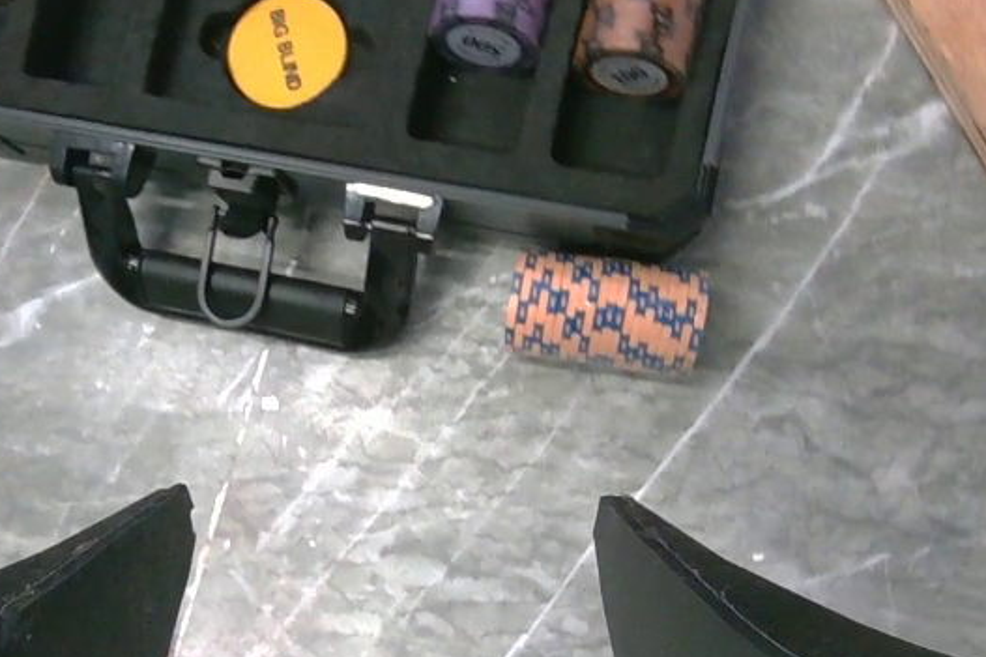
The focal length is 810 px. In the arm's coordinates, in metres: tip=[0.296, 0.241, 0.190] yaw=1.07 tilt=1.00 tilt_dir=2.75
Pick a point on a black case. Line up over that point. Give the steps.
Black case: pixel (66, 75)
Going straight down, the gripper lands at: (487, 509)
Error right in the image ≈ -0.167 m
Error up in the image ≈ 0.176 m
Image right, in the arm's axes = (cos(yaw), sin(yaw)) = (cos(1.07), sin(1.07)) = (0.480, 0.877)
Image up, in the arm's axes = (-sin(yaw), cos(yaw)) = (-0.877, 0.480)
Move = error right * image right + error up * image up = -0.167 * (0.480, 0.877) + 0.176 * (-0.877, 0.480) = (-0.235, -0.062) m
Goal = tip + move = (0.296, 0.241) + (-0.235, -0.062) = (0.061, 0.179) m
Length of the move = sqrt((-0.235)^2 + (-0.062)^2) = 0.243 m
Already lined up (within 0.02 m)? 0.243 >= 0.02, so no
